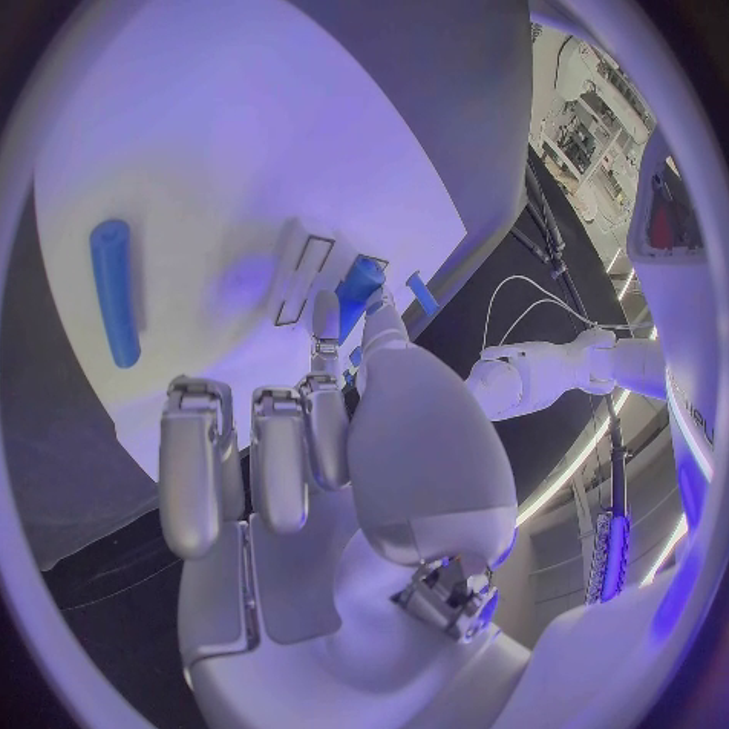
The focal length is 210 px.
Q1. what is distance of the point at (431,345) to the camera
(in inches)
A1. I'd say 29.9in.

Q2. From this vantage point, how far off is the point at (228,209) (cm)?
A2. Roughly 6.2cm.

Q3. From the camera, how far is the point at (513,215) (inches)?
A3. I'd say 16.2in.

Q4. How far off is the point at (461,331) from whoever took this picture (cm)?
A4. It's about 68.8cm away.

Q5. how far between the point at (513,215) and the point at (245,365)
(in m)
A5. I'd say 0.643m.

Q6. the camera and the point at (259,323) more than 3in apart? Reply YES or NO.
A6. YES

